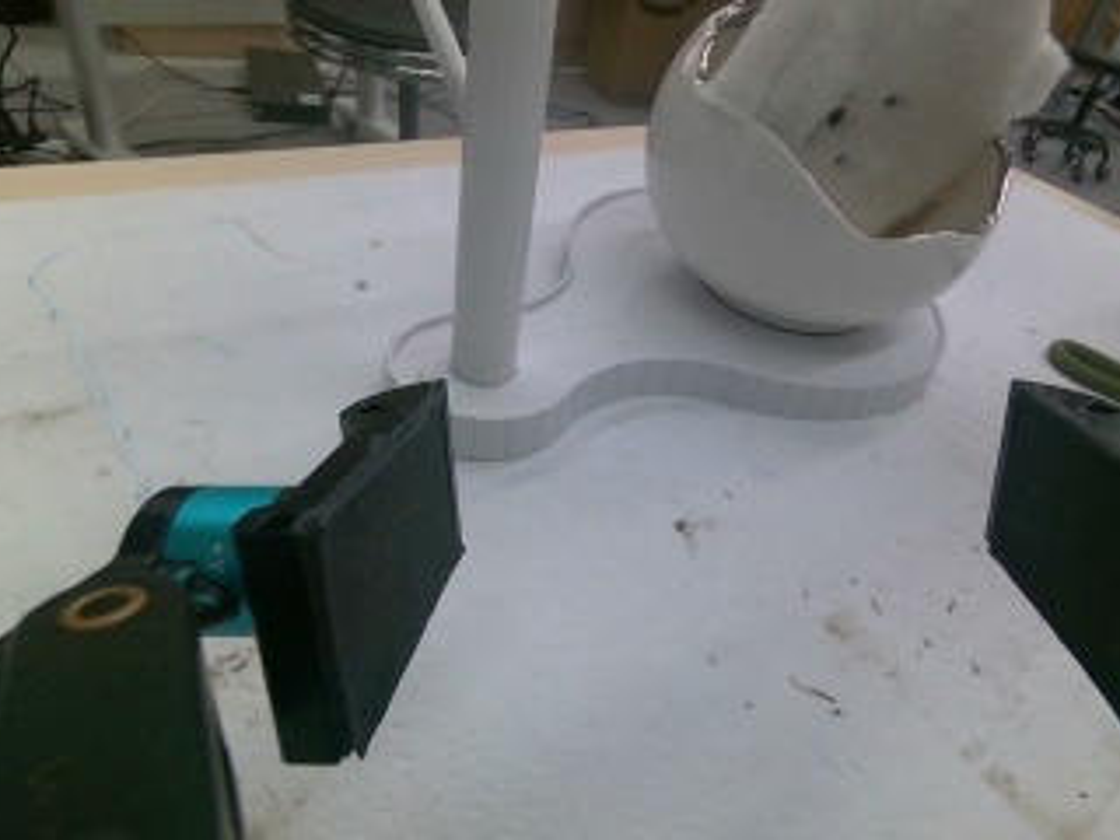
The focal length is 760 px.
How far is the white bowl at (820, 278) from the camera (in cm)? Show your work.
Actual size ~ 12.3 cm
Edge pixels: (655, 108), (958, 276)
Size in the image = sqrt((958 - 655)**2 + (276 - 108)**2) = 346 px
Depth = focal length * actual size / size in the image = 760 * 12.3 / 346 = 27.0 cm
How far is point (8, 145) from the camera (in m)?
1.485
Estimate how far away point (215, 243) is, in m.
0.287
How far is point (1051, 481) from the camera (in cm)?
9.3
